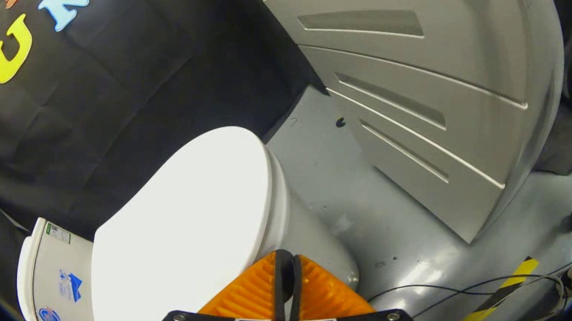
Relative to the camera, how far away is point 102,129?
0.763 metres

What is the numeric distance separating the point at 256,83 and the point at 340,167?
66.0cm

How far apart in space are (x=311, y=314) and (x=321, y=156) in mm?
613

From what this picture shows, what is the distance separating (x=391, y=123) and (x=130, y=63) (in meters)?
0.934

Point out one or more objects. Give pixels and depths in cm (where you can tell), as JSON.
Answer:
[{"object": "grey floor", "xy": [374, 227], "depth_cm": 47.4}, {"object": "bowl", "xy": [322, 248]}, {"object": "grey metal cabinet", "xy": [425, 80], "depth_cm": 17.7}, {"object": "yellow-black tape strip", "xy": [492, 304]}, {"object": "cistern", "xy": [57, 285]}]

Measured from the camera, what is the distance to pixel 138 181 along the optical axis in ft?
3.053

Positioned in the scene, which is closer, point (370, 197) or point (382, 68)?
point (382, 68)

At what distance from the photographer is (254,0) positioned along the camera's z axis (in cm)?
81.4

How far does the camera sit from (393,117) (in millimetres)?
286

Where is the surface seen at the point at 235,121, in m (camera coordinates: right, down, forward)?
(-0.230, -0.203, 1.068)

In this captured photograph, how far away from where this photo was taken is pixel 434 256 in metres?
0.362

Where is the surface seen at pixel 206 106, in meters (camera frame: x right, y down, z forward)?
(-0.340, -0.264, 0.963)

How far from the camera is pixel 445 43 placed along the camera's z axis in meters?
0.120

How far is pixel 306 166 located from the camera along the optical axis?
68.4 cm

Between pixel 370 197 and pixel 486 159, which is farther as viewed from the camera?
pixel 370 197

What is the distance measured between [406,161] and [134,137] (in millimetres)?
961

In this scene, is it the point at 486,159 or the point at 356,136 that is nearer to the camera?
the point at 486,159

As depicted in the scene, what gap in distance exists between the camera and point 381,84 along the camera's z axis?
0.252 metres
